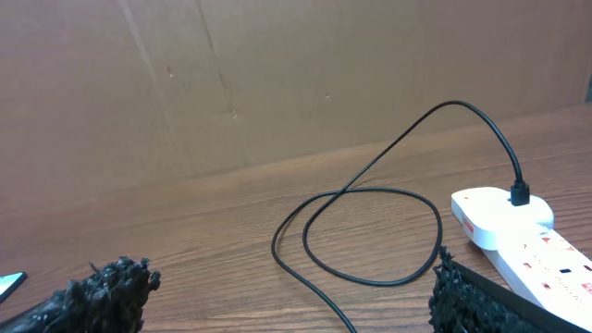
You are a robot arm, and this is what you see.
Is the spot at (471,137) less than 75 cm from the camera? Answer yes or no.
Yes
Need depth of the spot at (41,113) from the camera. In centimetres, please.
64.6 cm
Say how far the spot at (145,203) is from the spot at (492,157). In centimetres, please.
64.3 cm
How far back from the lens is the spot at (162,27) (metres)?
0.555 m
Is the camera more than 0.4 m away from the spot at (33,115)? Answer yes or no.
Yes
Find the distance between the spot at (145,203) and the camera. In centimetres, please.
61.8 cm
